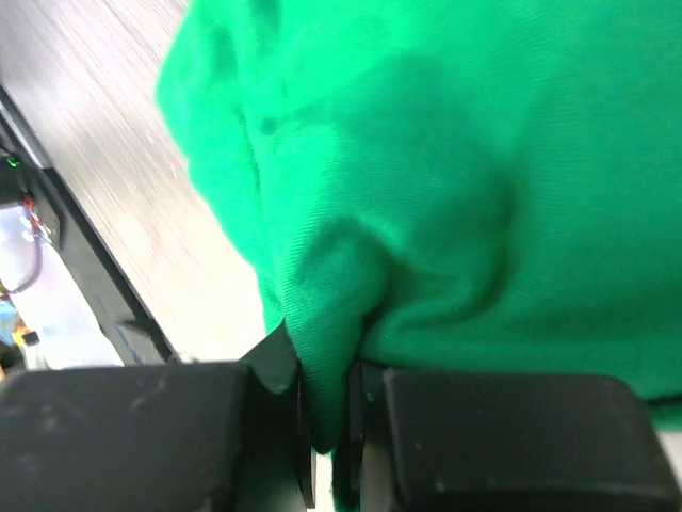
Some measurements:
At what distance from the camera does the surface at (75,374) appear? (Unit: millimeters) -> Its depth is about 34 mm.
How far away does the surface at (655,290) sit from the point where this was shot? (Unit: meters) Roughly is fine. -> It's about 0.12 m away.
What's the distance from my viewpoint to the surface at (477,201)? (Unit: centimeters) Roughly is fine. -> The depth is 13 cm.
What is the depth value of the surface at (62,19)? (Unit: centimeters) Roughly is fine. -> About 33 cm from the camera.
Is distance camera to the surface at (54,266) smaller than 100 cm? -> yes
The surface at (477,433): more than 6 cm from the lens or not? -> no
